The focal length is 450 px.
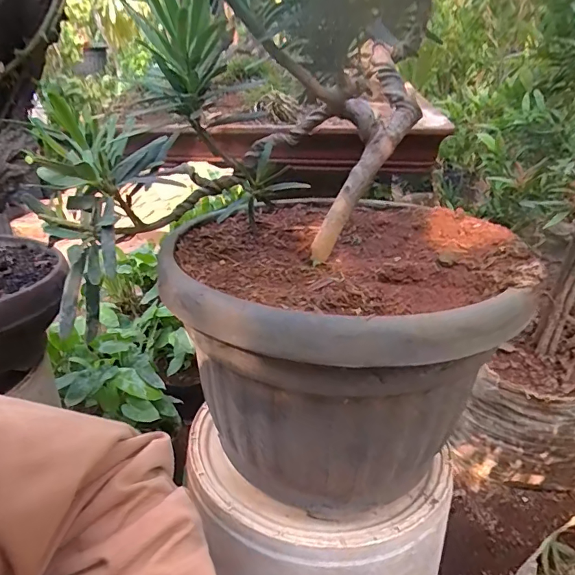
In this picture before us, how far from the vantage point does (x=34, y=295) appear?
44.4 cm

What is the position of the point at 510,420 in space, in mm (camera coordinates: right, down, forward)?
(398, 240, 830)

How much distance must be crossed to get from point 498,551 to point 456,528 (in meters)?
0.071

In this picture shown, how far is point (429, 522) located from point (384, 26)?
1.315ft

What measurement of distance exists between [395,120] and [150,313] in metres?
0.670

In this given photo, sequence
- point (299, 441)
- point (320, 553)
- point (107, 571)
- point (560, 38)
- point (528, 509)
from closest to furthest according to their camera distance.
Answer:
point (107, 571) → point (299, 441) → point (320, 553) → point (560, 38) → point (528, 509)

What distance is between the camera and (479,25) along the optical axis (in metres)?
1.275

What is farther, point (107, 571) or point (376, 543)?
point (376, 543)

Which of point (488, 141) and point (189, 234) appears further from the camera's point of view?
point (488, 141)

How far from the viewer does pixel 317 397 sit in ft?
0.865

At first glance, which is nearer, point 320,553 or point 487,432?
point 320,553

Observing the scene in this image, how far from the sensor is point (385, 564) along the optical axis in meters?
0.338

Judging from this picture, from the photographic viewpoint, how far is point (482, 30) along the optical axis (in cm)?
129.3

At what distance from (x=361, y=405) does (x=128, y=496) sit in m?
0.145

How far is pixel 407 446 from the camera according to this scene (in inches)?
11.91

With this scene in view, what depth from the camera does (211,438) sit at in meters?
0.427

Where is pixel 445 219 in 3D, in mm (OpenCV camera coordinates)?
(130, -55, 392)

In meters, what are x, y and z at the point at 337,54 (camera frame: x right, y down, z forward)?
(0.037, -0.178, 0.366)

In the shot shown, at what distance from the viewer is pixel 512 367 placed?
875 mm

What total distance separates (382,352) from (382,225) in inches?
7.40

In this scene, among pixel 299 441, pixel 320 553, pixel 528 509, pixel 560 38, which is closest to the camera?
pixel 299 441

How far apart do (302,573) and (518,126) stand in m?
0.730

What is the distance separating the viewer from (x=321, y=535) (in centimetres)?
33.5
